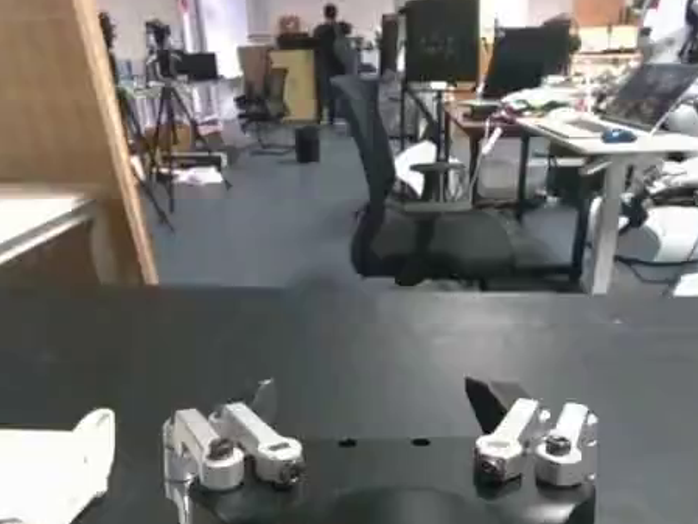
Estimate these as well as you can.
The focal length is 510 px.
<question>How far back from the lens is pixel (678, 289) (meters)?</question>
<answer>Maybe 1.797 m.</answer>
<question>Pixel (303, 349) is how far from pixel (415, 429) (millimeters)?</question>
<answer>Around 159 mm.</answer>
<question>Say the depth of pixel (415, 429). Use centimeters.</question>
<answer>Its depth is about 39.6 cm.</answer>
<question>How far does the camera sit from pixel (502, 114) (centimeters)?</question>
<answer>It's about 211.2 cm away.</answer>
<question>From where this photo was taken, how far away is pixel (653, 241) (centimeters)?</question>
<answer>The depth is 247.7 cm.</answer>
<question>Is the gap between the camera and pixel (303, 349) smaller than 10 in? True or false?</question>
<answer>False.</answer>
